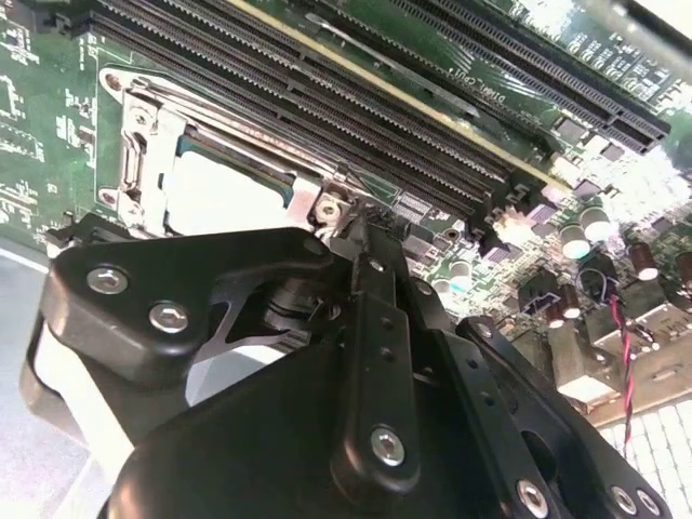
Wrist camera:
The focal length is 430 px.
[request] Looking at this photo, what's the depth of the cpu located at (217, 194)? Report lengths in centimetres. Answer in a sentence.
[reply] The camera is separated from the cpu located at (217, 194) by 15.5 cm.
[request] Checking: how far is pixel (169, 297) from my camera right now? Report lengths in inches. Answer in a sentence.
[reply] Pixel (169, 297) has a depth from the camera of 2.9 in.
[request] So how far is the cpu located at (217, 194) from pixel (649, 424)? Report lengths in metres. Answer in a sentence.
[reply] Measured in 3D, the distance from the cpu located at (217, 194) to pixel (649, 424) is 0.172 m.
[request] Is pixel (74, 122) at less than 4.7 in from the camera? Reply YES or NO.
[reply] NO
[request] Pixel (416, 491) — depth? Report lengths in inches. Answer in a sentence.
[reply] Along the camera's viewing axis, pixel (416, 491) is 2.5 in out.
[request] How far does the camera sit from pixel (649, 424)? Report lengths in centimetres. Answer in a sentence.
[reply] The depth of pixel (649, 424) is 14.7 cm.
